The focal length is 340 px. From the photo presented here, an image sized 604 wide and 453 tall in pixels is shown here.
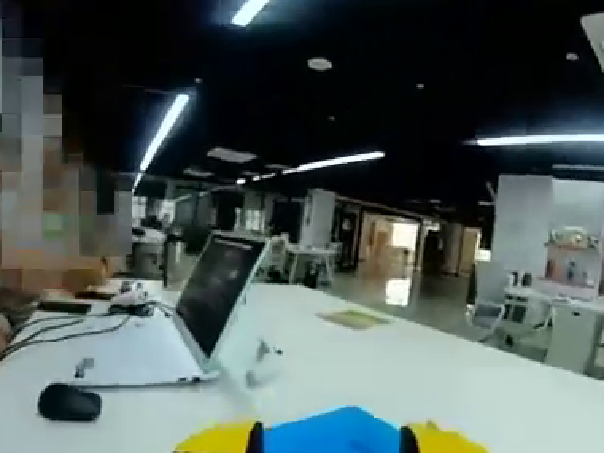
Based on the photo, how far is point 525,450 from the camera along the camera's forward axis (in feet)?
1.024

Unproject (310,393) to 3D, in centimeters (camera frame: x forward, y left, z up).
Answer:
(51.1, -1.1, -27.7)

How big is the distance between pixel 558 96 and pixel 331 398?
310.5 cm

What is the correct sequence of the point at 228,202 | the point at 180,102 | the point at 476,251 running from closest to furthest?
1. the point at 180,102
2. the point at 476,251
3. the point at 228,202

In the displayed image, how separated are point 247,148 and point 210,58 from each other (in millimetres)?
1968

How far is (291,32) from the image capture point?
8.170 feet

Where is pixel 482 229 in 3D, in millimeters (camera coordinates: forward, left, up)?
(4444, -2639, 10)

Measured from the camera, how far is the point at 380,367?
65.4 centimetres

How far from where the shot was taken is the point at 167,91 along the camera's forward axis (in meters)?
3.583

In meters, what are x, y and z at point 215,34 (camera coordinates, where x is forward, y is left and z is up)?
(2.561, 0.788, 1.719)

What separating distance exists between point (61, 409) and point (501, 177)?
17.756 ft

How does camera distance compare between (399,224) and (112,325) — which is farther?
(399,224)

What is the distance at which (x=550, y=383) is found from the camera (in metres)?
0.537

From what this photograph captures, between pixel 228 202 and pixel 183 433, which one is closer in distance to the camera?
pixel 183 433

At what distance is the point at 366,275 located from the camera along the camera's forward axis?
15.462ft

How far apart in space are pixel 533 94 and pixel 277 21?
2278mm

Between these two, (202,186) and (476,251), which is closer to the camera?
(476,251)

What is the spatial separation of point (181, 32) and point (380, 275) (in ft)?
12.920

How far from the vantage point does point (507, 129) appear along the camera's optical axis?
3.112m

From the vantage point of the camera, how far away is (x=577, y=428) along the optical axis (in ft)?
1.109

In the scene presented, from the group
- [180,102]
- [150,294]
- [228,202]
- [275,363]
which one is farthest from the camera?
[228,202]

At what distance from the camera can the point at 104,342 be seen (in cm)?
57.0

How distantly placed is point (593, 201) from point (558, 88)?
60.74 inches
